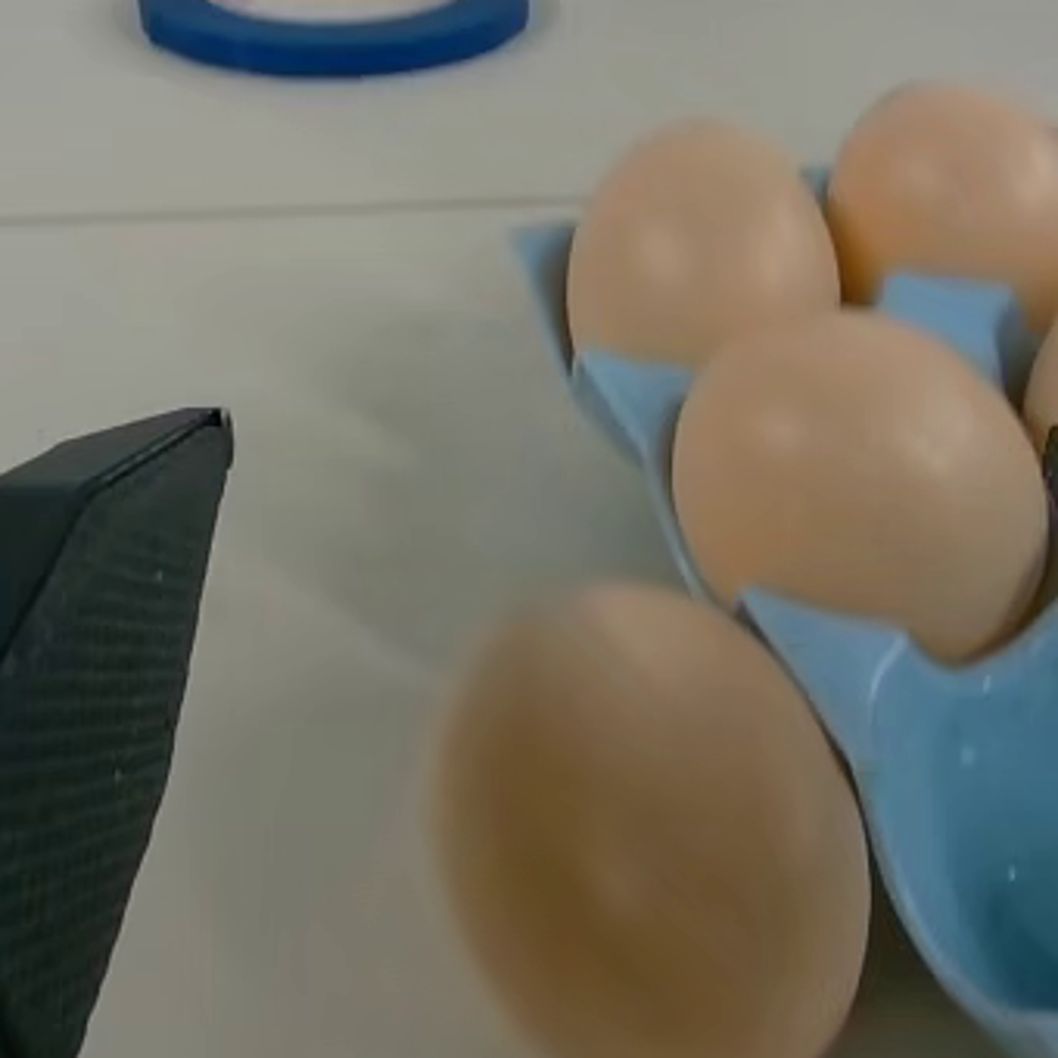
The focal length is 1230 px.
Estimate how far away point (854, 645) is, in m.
0.123
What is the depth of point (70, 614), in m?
0.071
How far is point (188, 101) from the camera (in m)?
0.310
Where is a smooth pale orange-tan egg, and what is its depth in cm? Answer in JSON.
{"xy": [645, 810], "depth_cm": 10.7}
